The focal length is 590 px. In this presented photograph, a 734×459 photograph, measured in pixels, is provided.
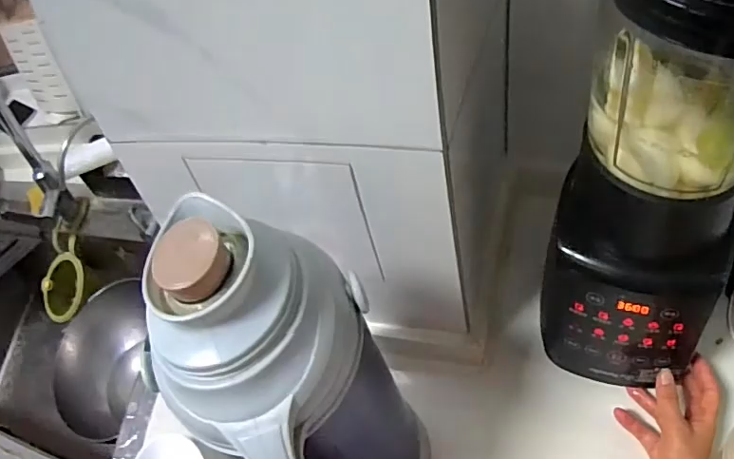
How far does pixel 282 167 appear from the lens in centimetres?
69.5

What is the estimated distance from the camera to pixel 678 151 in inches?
14.86

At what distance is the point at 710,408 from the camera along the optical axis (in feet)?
1.57

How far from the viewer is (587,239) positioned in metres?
0.50

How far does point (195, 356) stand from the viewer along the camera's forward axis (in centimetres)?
31.6

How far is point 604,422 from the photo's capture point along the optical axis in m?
0.55

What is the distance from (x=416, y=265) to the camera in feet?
1.88

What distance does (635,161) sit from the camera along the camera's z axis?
15.34 inches

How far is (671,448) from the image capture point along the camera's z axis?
0.45 metres
